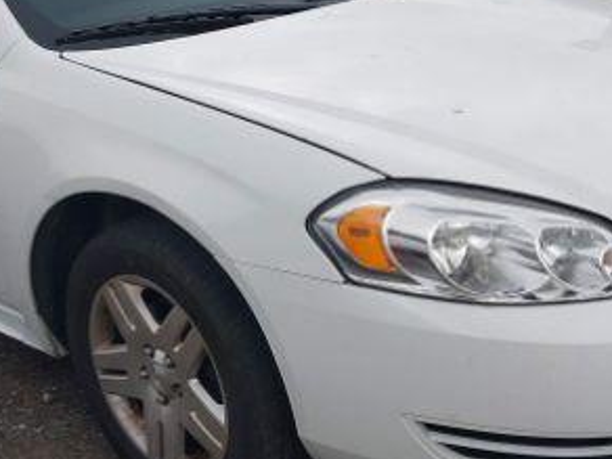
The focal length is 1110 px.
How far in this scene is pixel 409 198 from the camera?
217cm

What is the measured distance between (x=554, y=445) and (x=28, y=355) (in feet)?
6.53

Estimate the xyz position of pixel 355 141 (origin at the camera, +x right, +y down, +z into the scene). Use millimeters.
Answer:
(99, -178, 2252)

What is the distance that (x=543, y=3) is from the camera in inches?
128

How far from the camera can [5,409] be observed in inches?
130

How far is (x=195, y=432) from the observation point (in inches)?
102

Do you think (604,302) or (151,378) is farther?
(151,378)

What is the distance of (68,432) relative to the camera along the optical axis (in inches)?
124

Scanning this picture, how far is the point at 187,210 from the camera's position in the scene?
2.37 m

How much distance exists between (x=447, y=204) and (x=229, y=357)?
1.91 ft

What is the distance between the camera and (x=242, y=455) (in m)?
2.47

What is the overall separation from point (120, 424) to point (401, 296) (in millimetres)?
1031

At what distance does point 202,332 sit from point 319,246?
401 mm

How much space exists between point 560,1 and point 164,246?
1.52 metres

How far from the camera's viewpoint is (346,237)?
2171 millimetres

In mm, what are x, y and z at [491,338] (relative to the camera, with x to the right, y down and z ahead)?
(340, 200, 2074)

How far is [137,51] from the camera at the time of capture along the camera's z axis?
2719mm

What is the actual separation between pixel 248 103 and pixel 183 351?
59 centimetres

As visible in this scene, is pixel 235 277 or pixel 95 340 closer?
pixel 235 277

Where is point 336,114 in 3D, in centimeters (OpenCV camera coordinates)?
(6, -24, 235)
